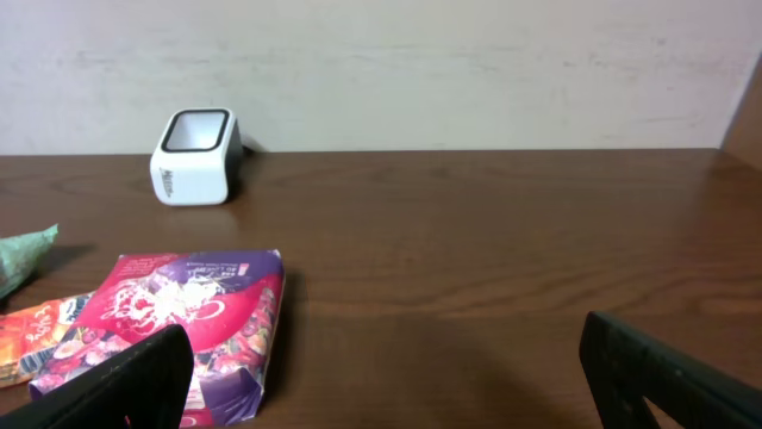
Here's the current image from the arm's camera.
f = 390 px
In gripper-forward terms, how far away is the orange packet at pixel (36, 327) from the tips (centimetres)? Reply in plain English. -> Projected onto the approach axis, the distance from the fingertips to the orange packet at pixel (36, 327) comes to 14 centimetres.
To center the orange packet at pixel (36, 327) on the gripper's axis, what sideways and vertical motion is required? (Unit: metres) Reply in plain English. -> Aligning the claw with the orange packet at pixel (36, 327) in the end effector's frame takes 0.25 metres left and 0.12 metres down.
